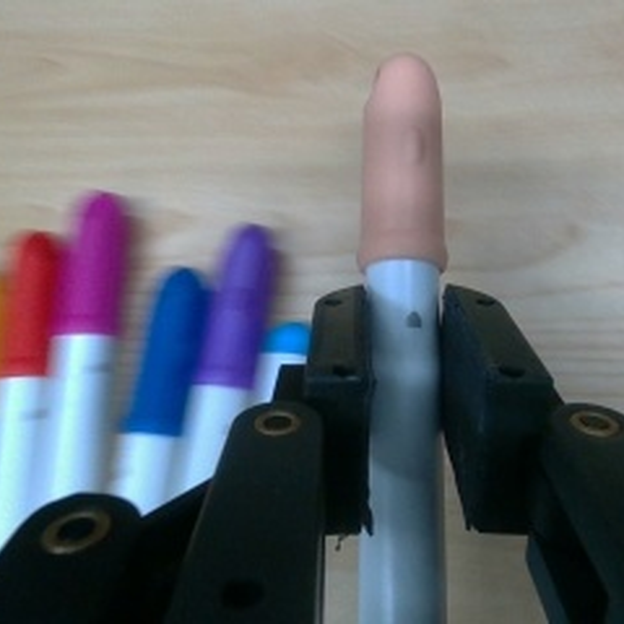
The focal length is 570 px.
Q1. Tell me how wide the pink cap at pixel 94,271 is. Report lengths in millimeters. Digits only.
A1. 16

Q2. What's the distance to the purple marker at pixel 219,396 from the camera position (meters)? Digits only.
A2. 0.144

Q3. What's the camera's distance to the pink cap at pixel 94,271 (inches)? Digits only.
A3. 6.4

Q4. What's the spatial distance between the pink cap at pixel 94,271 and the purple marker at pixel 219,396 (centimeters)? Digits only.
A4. 5.6

